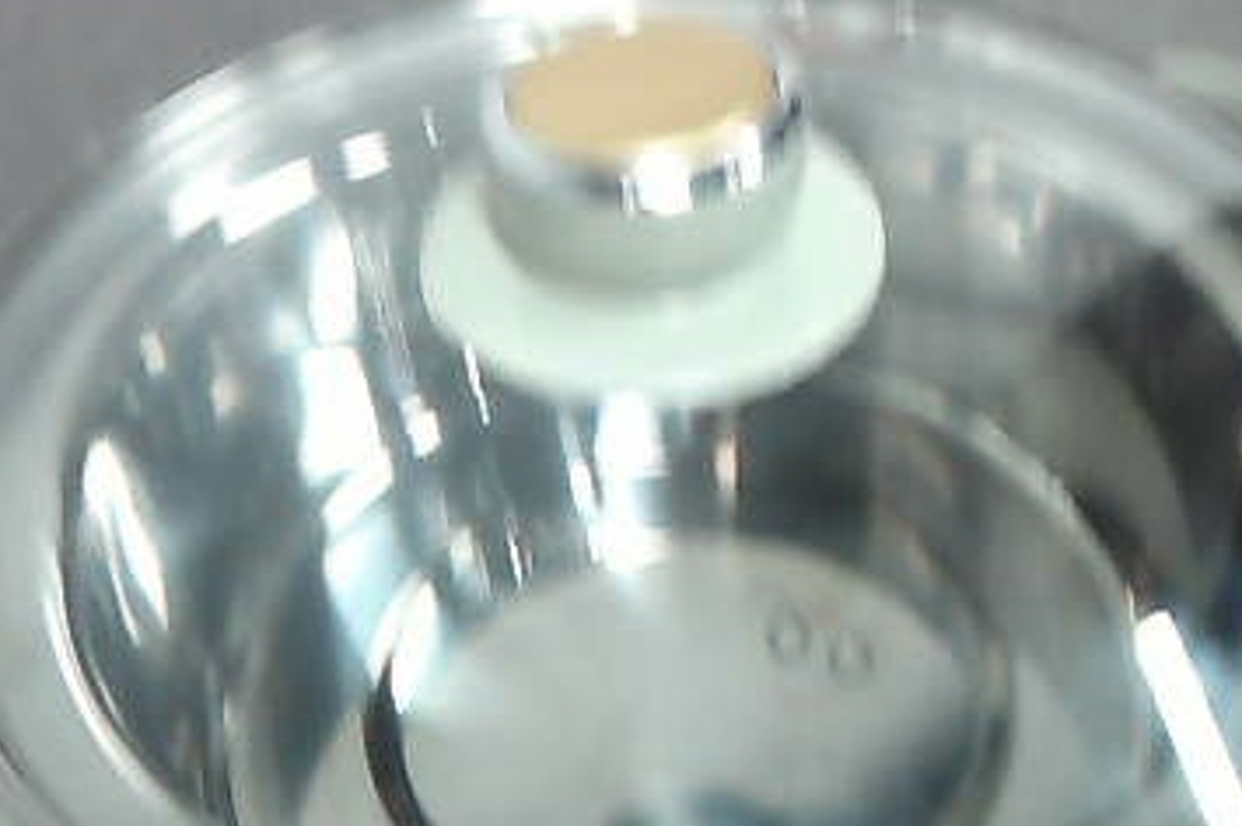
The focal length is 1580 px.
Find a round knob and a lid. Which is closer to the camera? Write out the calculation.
Round knob: at (645, 152), depth ≈ 21.5 cm
Lid: at (946, 575), depth ≈ 34.7 cm
Depths: 21.5 < 34.7
Closer: round knob
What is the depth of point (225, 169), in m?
0.311
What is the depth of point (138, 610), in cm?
27.6
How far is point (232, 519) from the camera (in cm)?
30.9
